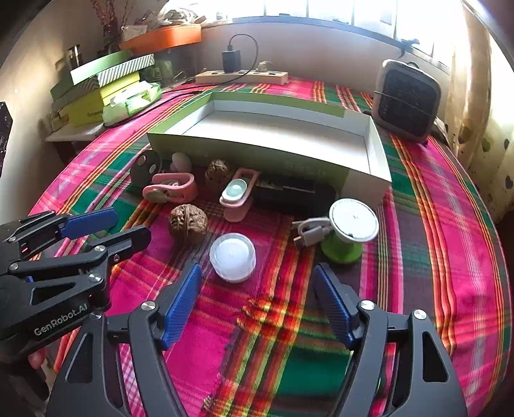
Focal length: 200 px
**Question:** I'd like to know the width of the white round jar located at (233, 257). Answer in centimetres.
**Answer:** 2.7 cm wide.

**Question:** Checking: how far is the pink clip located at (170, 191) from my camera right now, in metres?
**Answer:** Looks like 0.151 m.

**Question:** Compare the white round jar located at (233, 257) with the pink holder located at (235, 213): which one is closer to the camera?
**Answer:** The nearer one is the white round jar.

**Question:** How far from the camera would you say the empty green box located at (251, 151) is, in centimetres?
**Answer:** It's roughly 15.5 cm from the lens.

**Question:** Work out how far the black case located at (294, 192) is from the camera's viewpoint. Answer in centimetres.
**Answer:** 14.1 cm from the camera.

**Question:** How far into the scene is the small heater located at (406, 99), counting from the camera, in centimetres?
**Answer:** Roughly 20.4 cm from the viewpoint.

